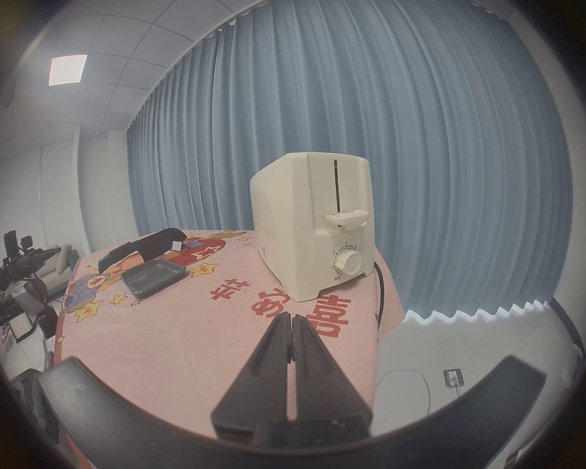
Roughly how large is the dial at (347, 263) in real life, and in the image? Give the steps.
True size ≈ 2.8 cm
Edge pixels: (343, 273), (353, 250)
Apparent size = √((353 − 343)² + (273 − 250)²) = 25 px
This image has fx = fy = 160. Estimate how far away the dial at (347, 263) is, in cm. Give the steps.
Depth = focal length × true size / apparent size = 160 × 2.8 / 25 = 17.9 cm
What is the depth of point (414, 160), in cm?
67.7
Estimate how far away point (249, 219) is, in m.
1.212
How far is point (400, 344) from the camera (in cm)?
74.5
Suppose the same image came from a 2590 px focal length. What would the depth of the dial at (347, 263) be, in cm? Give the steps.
Depth = focal length × true size / apparent size = 2590 × 2.8 / 25 = 290.1 cm
